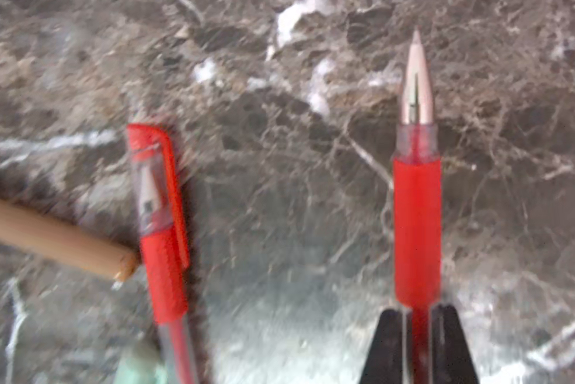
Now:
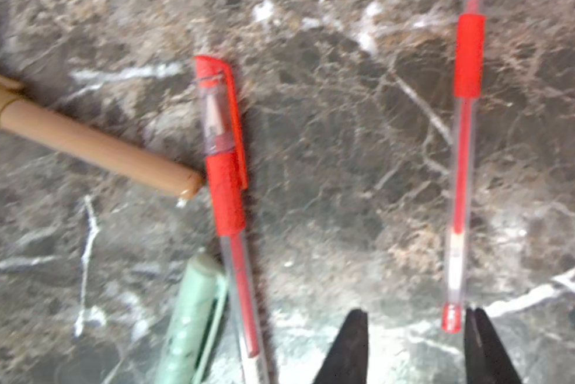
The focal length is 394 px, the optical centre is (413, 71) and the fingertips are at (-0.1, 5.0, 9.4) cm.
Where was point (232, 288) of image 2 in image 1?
[173, 378]
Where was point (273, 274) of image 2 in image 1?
[220, 360]
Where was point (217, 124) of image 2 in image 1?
[153, 199]
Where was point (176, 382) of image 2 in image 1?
out of view
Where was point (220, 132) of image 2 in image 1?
[156, 208]
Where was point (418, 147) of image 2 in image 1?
[376, 216]
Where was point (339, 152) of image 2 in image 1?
[290, 224]
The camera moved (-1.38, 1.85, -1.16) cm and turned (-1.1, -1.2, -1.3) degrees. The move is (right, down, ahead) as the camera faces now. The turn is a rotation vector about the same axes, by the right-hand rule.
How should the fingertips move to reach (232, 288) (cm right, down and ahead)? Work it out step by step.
In image 1: (173, 378)
Lens distortion: small
Corrected for the turn = (173, 378) rotated by (1.1, 1.2, 1.3) degrees = (181, 357)
Parallax in y = 357 - 288 = 69 px
Pixels from centre = 357 - 71 = 286 px
Depth = (focal length * move down - pixels from centre * move ahead) / parallax = (394 * 1.85 - 286 * (-1.16)) / 69 = (728.9 - (-331.76)) / 69 = 1060.66 / 69 = 15.4 cm
Right of the camera: about -7.1 cm
Down from the camera: about 7.9 cm
Offset = (right, down, depth) - fingertips = (-7.1, 7.9, 15.4) - (-0.1, 5.0, 9.4) = (-7.0, 2.9, 6.0) cm
Between the fingers? no
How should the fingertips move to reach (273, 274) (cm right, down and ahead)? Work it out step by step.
In image 1: (220, 360)
Lens distortion: small
Corrected for the turn = (220, 360) rotated by (1.1, 1.2, 1.3) degrees = (226, 341)
Parallax in y = 341 - 274 = 67 px
Pixels from centre = 341 - 71 = 270 px
Depth = (focal length * move down - pixels from centre * move ahead) / parallax = (394 * 1.85 - 270 * (-1.16)) / 67 = (728.9 - (-313.2)) / 67 = 1042.1 / 67 = 15.6 cm
Right of the camera: about -5.5 cm
Down from the camera: about 7.5 cm
Offset = (right, down, depth) - fingertips = (-5.5, 7.5, 15.6) - (-0.1, 5.0, 9.4) = (-5.4, 2.5, 6.2) cm
Between the fingers? no
